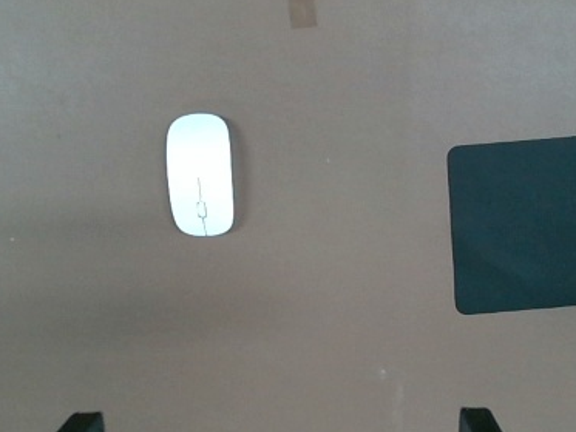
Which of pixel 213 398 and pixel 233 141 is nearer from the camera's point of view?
pixel 233 141

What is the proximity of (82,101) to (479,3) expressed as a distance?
0.37 metres

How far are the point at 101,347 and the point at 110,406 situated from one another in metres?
0.06

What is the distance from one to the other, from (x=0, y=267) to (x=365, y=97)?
14.95 inches

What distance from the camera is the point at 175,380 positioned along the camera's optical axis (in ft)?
1.96

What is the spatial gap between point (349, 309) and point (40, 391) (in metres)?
0.32

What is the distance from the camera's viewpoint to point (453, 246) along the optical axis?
55.6 cm

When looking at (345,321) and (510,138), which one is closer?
(510,138)

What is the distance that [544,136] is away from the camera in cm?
53.3

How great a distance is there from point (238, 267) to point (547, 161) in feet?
1.00

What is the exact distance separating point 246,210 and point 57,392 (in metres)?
0.26

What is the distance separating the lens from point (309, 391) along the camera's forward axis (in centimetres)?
59.1

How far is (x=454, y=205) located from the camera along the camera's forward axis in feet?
1.80

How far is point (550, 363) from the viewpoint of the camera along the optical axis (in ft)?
1.88

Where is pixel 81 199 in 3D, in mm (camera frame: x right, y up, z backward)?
(-192, 16, -569)

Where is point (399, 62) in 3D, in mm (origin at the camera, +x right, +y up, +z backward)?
(100, 138, -528)

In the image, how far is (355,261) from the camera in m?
0.56

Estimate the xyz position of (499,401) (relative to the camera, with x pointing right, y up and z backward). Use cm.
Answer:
(20.8, -18.3, -58.2)

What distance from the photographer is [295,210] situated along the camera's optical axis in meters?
0.56

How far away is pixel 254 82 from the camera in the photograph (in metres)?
0.54
